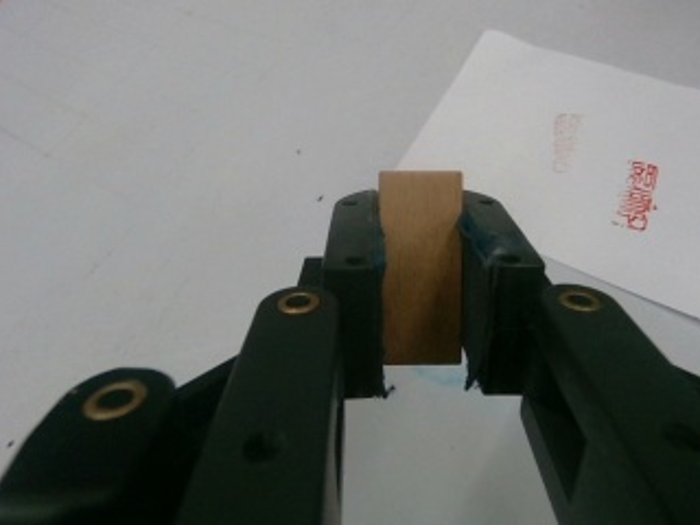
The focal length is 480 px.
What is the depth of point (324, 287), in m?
0.080
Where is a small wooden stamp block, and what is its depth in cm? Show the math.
Pixel: (423, 263)
Edge pixels: (421, 171), (421, 364)
Size in the image = 364 - 171 = 193 px
Real size ≈ 4.1 cm
Depth = focal length · real size / size in the image = 480 · 4.1 / 193 = 10.2 cm
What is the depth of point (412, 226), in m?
0.096
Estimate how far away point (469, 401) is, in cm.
16.6
